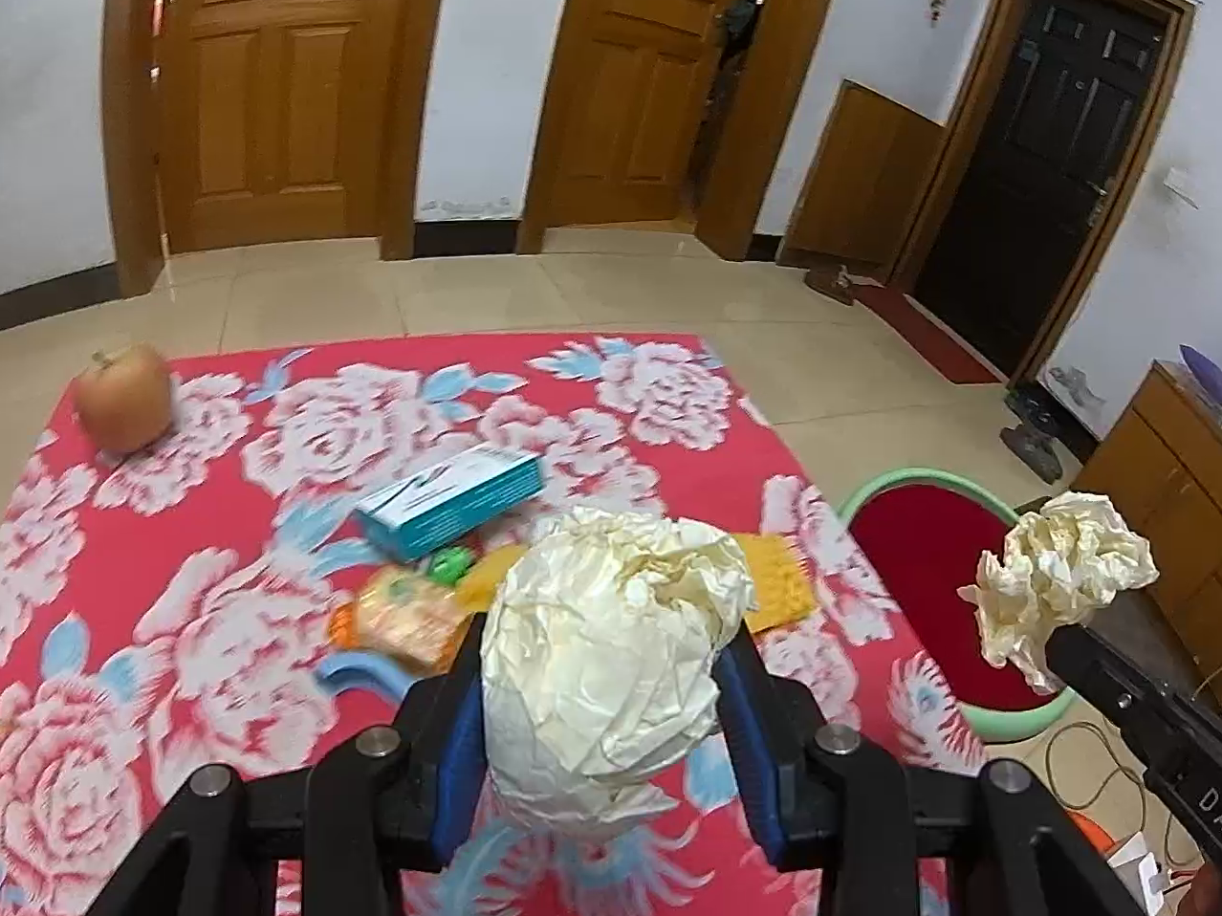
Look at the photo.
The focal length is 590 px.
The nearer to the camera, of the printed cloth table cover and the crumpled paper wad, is the crumpled paper wad.
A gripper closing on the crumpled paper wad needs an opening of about 4.2 centimeters.
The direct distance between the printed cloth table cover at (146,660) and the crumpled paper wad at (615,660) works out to 25.2 centimeters.
